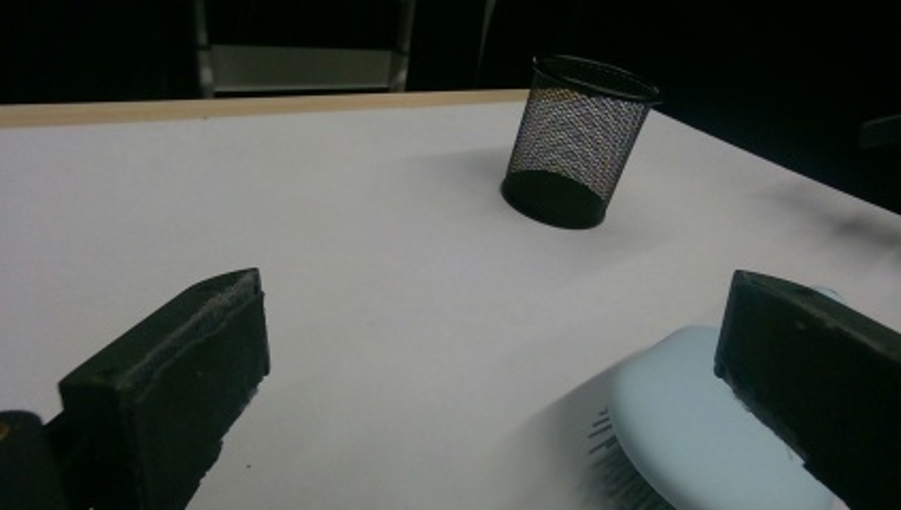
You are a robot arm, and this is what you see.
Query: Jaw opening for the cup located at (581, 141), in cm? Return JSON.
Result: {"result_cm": 7.7}
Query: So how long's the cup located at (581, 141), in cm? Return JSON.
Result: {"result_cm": 12.4}
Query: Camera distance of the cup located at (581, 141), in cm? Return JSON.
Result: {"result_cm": 29.7}
